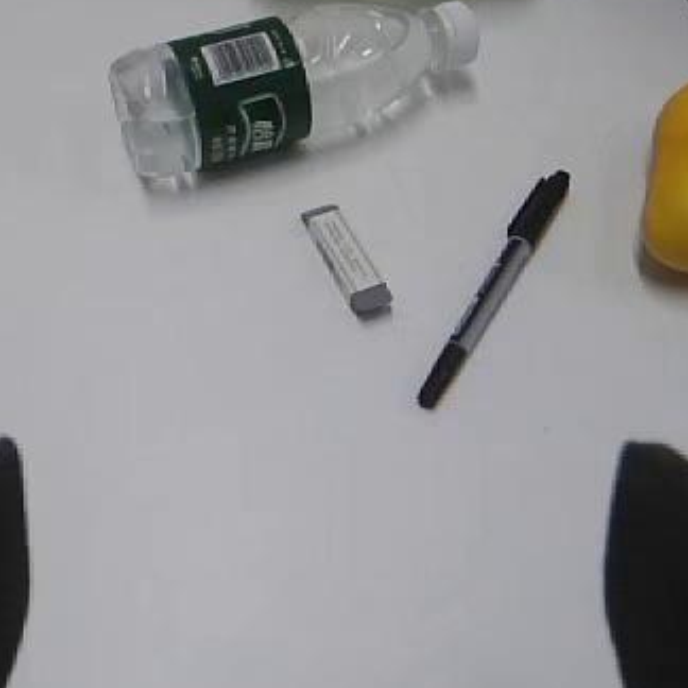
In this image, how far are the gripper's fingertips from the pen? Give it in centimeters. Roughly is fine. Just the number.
32
